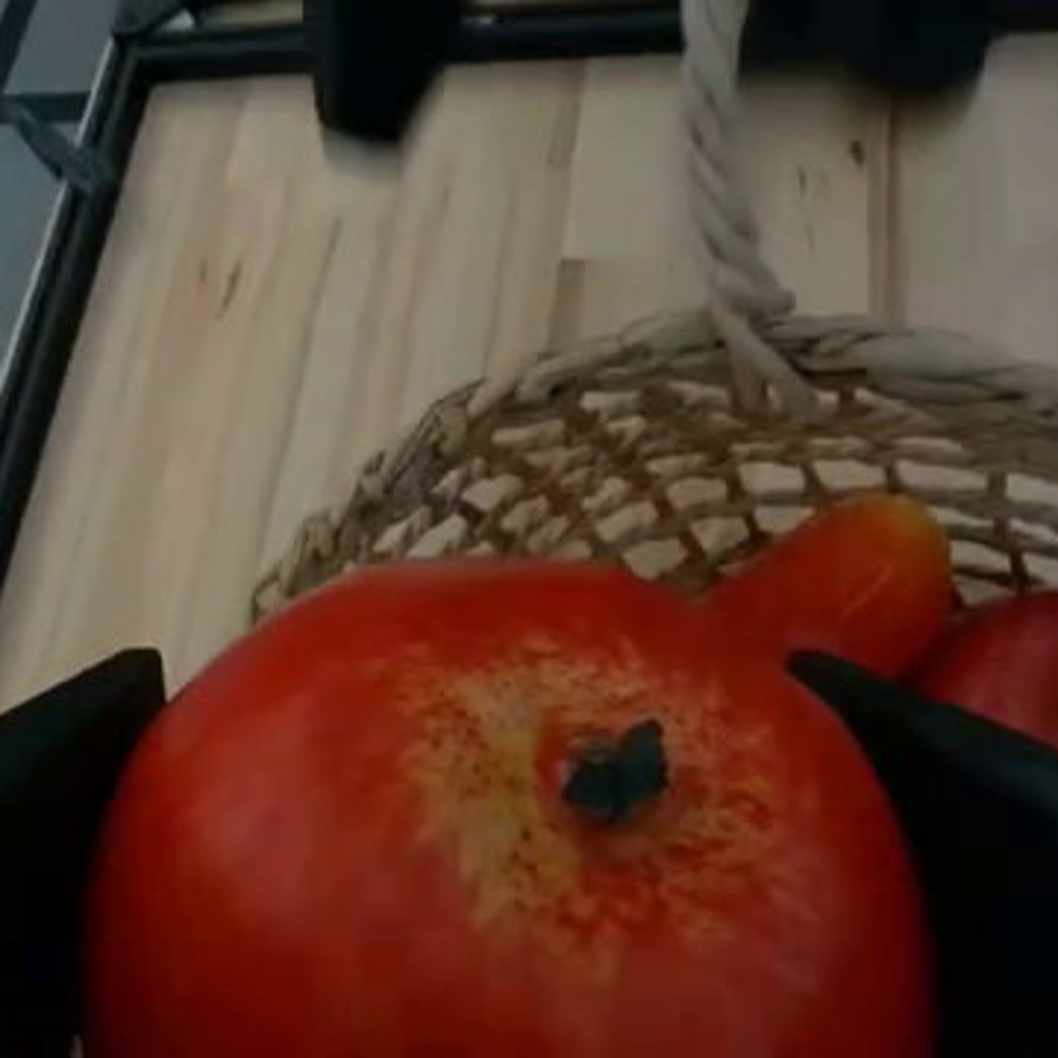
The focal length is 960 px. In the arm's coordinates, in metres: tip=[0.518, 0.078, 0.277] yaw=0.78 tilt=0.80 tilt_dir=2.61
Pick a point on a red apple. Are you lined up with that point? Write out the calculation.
Red apple: pixel (506, 824)
Where the gripper would land if lowered straight down: (491, 704)
Offset right in the picture ≈ 0.007 m
Offset up in the picture ≈ -0.018 m
Picture right, in the arm's axes = (cos(yaw), sin(yaw)) = (cos(0.78), sin(0.78)) = (0.711, 0.703)
Picture up, in the arm's axes = (-sin(yaw), cos(yaw)) = (-0.703, 0.711)
Move = offset right · picture right + offset up · picture up = 0.007 · (0.711, 0.703) + (-0.018) · (-0.703, 0.711) = (0.018, -0.008) m
Goal = tip + move = (0.518, 0.078) + (0.018, -0.008) = (0.536, 0.070) m
Length of the move = √(0.018² + (-0.008)²) = 0.01970 m
Lined up (within 0.02 m)? 0.01970 < 0.02, so yes
